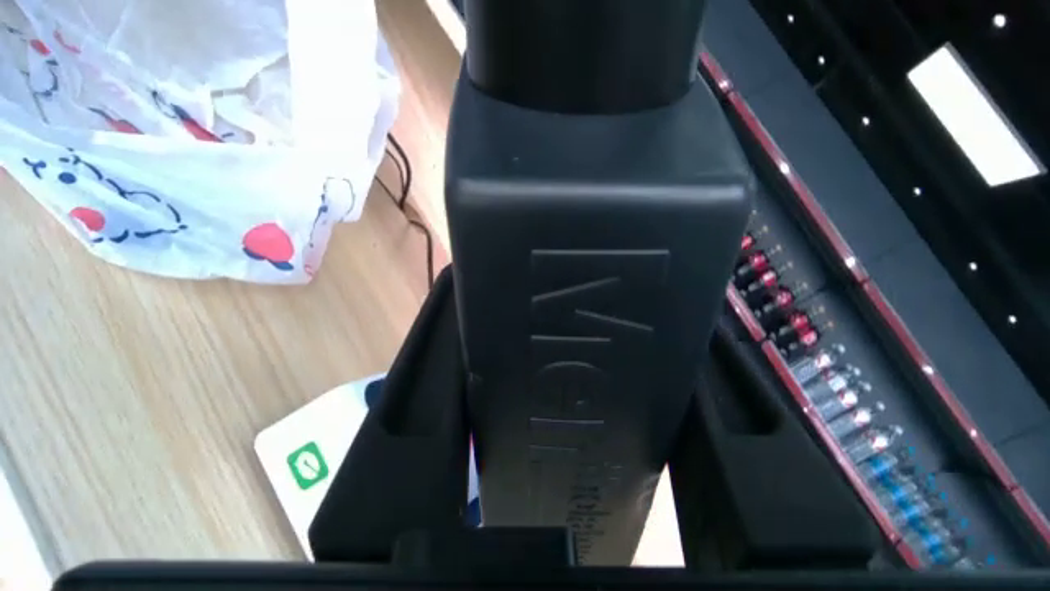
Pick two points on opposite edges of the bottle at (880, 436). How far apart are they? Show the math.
Physical span: about 18.6 cm
Opposite edges: (850, 457), (898, 425)
Span in pixels = sqrt((898 - 850)^2 + (457 - 425)^2) = 58 px
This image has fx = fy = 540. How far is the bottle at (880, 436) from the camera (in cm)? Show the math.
Distance = focal length * physical span / span in pixels = 540 * 18.6 / 58 = 173.2 cm
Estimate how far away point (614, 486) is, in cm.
9.6
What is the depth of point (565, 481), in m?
0.10
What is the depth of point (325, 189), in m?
0.34
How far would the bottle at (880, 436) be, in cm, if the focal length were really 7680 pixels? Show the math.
Distance = focal length * physical span / span in pixels = 7680 * 18.6 / 58 = 2462.9 cm
